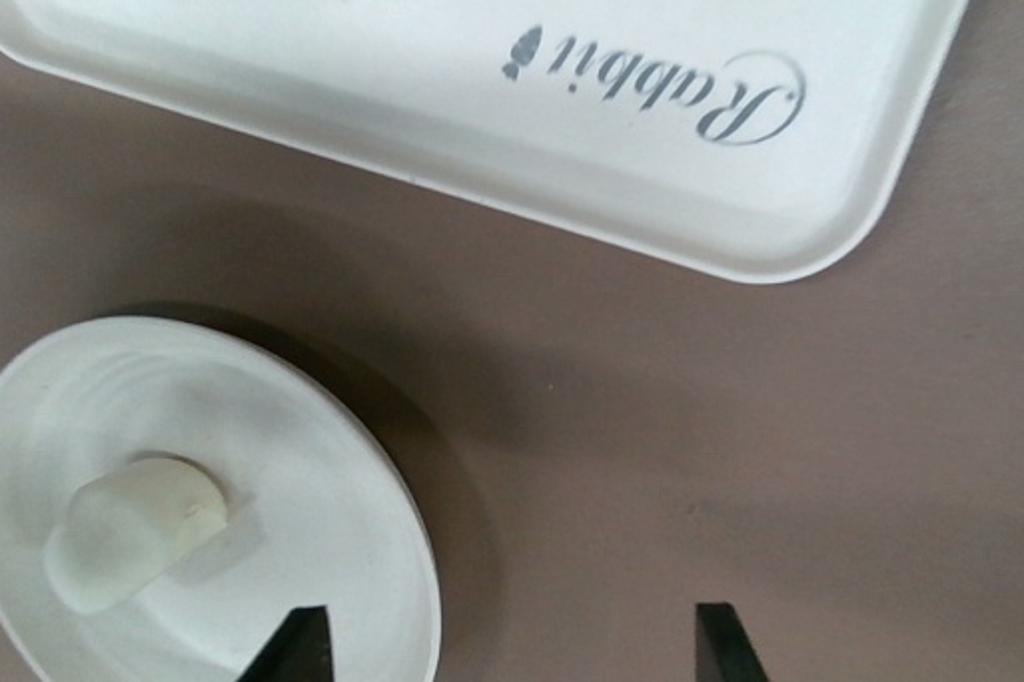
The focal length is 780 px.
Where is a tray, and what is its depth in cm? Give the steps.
Pixel: (675, 66)
Edge pixels: (64, 75), (935, 75)
Apparent size = 935 − 64 = 871 px
Actual size ≈ 27.1 cm
Distance = focal length × actual size / apparent size = 780 × 27.1 / 871 = 24.3 cm
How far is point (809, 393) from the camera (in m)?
0.242
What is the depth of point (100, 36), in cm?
25.8
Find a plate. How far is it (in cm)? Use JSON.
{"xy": [112, 391], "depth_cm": 29.0}
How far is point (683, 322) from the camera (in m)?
0.245
